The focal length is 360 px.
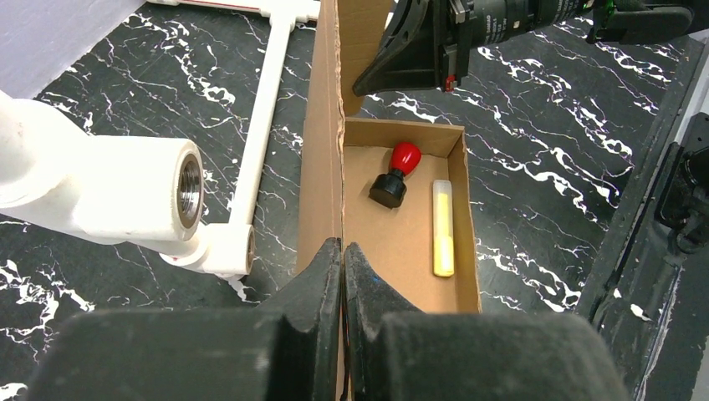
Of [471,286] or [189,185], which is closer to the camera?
[189,185]

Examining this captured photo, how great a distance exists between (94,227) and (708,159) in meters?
0.672

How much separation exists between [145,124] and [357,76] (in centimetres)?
28.7

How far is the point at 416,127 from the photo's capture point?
1.370ft

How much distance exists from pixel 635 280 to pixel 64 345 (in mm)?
582

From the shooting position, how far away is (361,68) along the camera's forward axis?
33.4 cm

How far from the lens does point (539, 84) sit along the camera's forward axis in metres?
0.529

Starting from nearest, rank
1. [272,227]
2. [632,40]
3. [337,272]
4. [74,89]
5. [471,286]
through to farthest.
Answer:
[337,272]
[632,40]
[471,286]
[272,227]
[74,89]

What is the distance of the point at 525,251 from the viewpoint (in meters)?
0.450

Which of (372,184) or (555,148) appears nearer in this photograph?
(372,184)

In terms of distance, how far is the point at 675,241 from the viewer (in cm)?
47.3

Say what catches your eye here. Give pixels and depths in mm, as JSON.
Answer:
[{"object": "yellow stick", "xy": [443, 227], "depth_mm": 409}]

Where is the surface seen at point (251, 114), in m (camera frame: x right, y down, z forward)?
(-0.126, -0.117, 0.471)

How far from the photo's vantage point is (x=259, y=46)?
503 millimetres

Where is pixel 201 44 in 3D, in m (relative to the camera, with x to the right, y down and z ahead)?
(-0.203, -0.220, 0.496)

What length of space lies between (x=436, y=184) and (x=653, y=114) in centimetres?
38.1

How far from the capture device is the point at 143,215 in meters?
0.119

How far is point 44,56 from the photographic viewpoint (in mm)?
440
